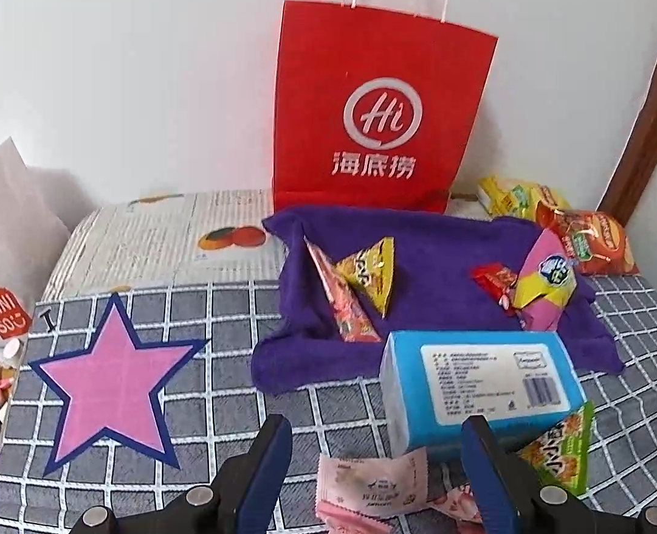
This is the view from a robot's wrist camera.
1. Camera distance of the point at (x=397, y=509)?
roughly 8in
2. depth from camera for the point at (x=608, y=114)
roughly 21in
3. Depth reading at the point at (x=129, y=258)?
roughly 16in
